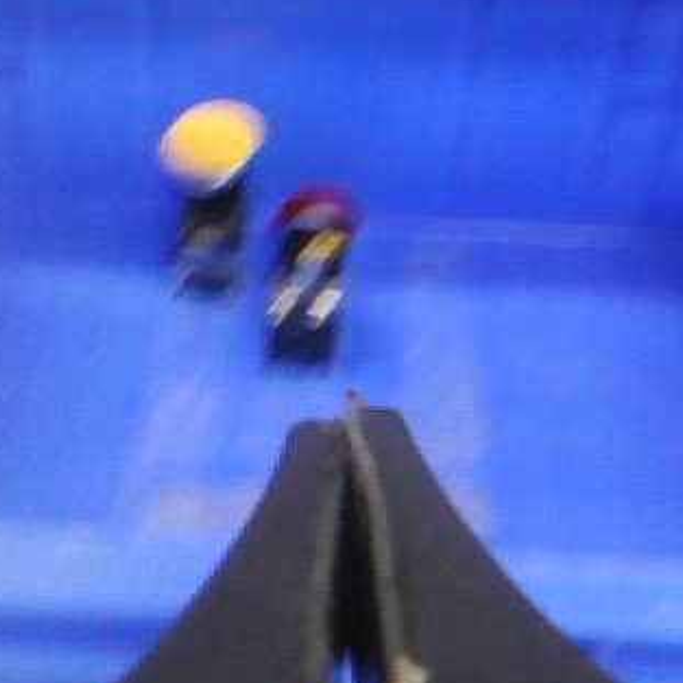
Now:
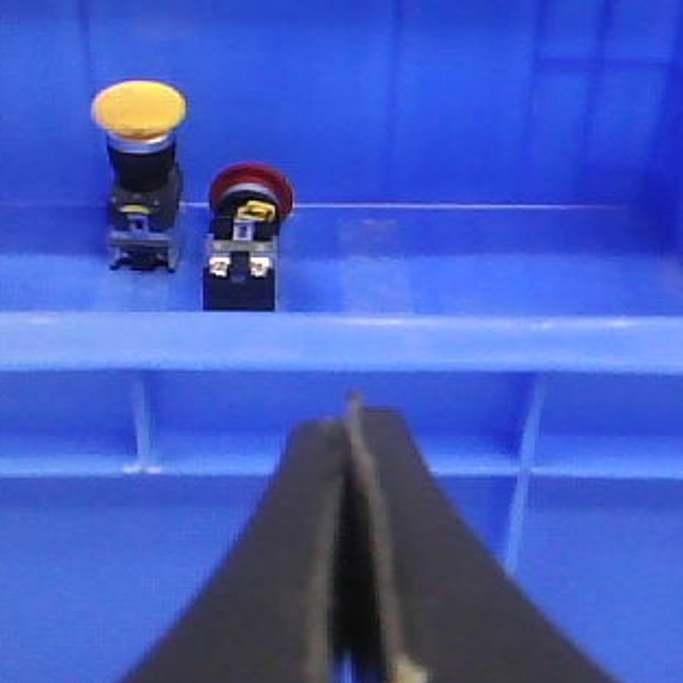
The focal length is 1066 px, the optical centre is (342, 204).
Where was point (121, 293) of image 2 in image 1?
[183, 323]
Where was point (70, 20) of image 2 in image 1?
[147, 39]
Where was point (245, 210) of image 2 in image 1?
[313, 245]
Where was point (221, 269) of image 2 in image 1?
[287, 307]
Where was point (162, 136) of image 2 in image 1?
[234, 169]
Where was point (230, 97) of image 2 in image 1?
[302, 117]
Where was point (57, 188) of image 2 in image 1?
[129, 194]
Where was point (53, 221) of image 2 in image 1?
[124, 227]
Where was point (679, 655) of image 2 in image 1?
out of view
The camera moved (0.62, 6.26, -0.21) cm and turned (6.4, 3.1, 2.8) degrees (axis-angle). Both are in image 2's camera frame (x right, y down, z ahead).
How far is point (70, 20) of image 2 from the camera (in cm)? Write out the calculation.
In image 1: (147, 39)
Lens distortion: small
Without the rotation = (147, 39) rotated by (-6.4, -3.1, -2.8) degrees = (84, 169)
Parallax in y = 169 - 20 = 149 px
Pixels from centre = 169 - 204 = -35 px
Depth = (focal length * move down - pixels from centre * move ahead) / parallax = (1066 * 6.26 - (-35) * (-0.21)) / 149 = (6673.16 - 7.35) / 149 = 6665.81 / 149 = 44.7 cm
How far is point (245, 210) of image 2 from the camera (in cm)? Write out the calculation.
In image 1: (313, 245)
Lens distortion: small
Without the rotation = (313, 245) rotated by (-6.4, -3.1, -2.8) degrees = (259, 368)
Parallax in y = 368 - 210 = 158 px
Pixels from centre = 368 - 204 = 164 px
Depth = (focal length * move down - pixels from centre * move ahead) / parallax = (1066 * 6.26 - 164 * (-0.21)) / 158 = (6673.16 - (-34.44)) / 158 = 6707.6 / 158 = 42.5 cm
